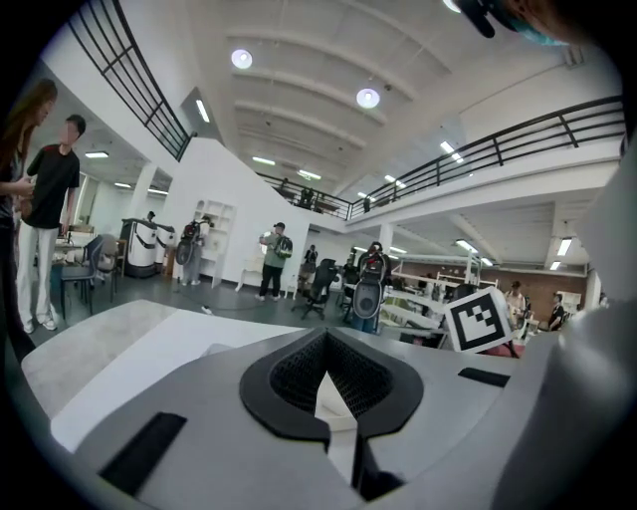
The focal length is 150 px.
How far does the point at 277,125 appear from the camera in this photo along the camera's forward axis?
15.440 feet

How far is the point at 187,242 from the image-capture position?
2.156m

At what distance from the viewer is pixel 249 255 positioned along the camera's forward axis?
3.402 meters

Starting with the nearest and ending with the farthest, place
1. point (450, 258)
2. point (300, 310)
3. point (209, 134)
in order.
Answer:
point (450, 258)
point (300, 310)
point (209, 134)

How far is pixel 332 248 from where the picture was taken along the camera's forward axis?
629.4 centimetres

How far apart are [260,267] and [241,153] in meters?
6.682

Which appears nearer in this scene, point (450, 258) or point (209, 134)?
point (450, 258)

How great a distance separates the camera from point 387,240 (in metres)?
3.563

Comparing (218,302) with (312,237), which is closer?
(218,302)

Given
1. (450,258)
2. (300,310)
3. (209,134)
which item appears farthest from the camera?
(209,134)

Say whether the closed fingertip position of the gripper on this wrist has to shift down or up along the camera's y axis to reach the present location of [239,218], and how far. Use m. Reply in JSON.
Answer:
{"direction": "up", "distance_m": 0.923}

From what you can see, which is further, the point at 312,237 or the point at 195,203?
the point at 312,237

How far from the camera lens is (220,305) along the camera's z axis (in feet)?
6.899

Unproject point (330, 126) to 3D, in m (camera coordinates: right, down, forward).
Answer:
(0.267, -4.756, 4.564)

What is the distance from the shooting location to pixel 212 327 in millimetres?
513

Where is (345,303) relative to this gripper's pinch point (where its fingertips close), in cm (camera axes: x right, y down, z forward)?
(56.7, 120.2, 367.4)

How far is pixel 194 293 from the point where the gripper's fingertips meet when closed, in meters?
3.133

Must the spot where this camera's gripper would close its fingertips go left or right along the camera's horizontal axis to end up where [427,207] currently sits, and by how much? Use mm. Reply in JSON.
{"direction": "right", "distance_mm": 1963}

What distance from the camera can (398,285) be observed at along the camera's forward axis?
352.5 centimetres

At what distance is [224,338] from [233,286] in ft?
10.582

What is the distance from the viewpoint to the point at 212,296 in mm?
2323

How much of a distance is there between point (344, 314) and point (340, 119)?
6149 millimetres

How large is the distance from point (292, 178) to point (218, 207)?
5731 mm

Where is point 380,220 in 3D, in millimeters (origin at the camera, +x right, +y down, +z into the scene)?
(1498, -902, 3776)

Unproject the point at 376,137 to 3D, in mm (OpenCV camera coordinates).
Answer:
(1951, -4313, 4573)

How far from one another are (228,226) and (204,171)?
64.19 inches

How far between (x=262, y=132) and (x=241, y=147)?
158.8 centimetres
